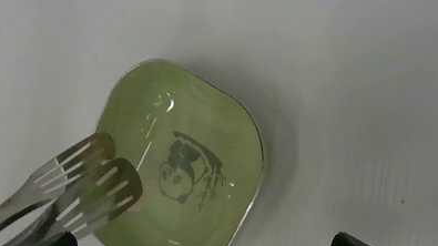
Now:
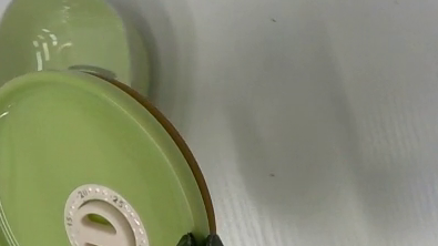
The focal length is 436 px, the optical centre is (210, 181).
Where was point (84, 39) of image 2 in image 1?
[193, 113]
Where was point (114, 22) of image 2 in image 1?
[234, 119]
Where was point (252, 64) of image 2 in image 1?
[357, 222]
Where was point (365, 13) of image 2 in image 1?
out of view
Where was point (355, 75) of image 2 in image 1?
out of view
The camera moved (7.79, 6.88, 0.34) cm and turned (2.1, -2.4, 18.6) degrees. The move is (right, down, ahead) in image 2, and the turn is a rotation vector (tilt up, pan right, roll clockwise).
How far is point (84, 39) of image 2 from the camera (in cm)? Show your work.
Match in image 1: (193, 113)
Lens distortion: small
Without the rotation = (193, 113) rotated by (-2.1, 2.4, -18.6) degrees = (193, 135)
Shift in x = 193 − 84 = 109 px
Pixels from centre = 193 − 210 = -17 px
Depth = (focal length × move right − pixels from centre × move ahead) ÷ shift = (436 × 7.79 − (-17) × 0.34) ÷ 109 = (3396.44 − (-5.78)) ÷ 109 = 3402.22 ÷ 109 = 31.2 cm
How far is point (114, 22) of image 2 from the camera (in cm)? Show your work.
Match in image 1: (234, 119)
Lens distortion: small
Without the rotation = (234, 119) rotated by (-2.1, 2.4, -18.6) degrees = (233, 128)
Shift in x = 233 − 114 = 119 px
Pixels from centre = 233 − 210 = 23 px
Depth = (focal length × move right − pixels from centre × move ahead) ÷ shift = (436 × 7.79 − 23 × 0.34) ÷ 119 = (3396.44 − 7.82) ÷ 119 = 3388.62 ÷ 119 = 28.5 cm
